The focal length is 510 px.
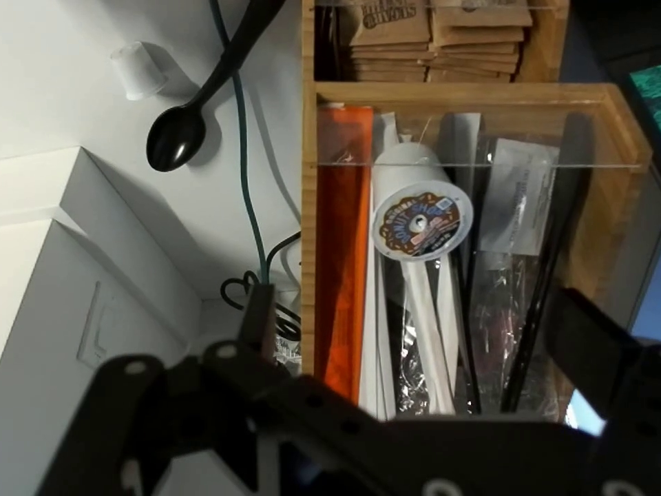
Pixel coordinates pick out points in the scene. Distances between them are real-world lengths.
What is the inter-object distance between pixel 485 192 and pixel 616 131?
0.228ft

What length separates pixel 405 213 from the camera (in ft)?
0.790

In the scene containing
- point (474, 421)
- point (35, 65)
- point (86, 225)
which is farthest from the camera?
point (86, 225)

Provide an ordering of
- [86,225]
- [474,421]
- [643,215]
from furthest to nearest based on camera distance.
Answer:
[86,225] > [643,215] > [474,421]

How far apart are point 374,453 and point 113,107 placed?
2.051ft

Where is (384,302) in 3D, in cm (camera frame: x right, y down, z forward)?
(3.2, 3.2, 30.3)

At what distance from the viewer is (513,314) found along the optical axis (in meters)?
0.313

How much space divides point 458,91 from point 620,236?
113 millimetres

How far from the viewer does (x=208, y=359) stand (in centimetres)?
11.1

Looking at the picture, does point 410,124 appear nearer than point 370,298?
Yes

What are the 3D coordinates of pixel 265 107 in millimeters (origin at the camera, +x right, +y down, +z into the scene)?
(-79, -170, 612)

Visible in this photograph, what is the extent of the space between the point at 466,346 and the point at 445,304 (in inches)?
1.10

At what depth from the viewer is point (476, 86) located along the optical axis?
0.888 ft

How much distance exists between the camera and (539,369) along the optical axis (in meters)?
0.320

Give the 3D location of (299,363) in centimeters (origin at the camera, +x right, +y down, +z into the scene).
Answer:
(-5.5, 20.1, 87.5)

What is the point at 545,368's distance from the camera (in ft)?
1.046

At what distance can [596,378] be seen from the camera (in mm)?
133

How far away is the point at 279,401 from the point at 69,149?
0.677 m

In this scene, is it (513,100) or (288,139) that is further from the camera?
(288,139)

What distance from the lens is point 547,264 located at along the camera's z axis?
30.7 cm

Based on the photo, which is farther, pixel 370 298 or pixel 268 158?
pixel 268 158

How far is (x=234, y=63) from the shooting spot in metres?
0.527

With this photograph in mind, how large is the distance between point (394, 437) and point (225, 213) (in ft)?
2.369
